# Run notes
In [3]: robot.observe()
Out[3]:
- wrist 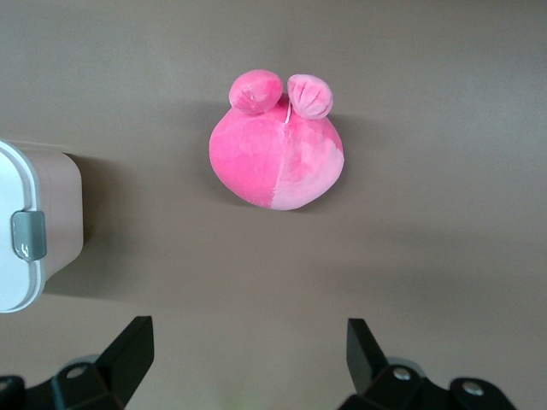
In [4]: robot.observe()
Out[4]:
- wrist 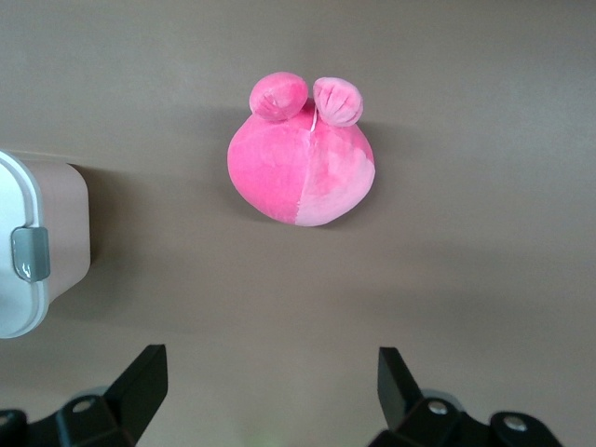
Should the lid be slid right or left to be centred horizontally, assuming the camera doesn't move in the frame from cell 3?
Right
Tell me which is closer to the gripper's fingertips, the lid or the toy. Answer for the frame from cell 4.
The toy
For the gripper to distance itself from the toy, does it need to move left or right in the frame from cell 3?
Left
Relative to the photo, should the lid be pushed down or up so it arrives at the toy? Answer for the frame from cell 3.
Up
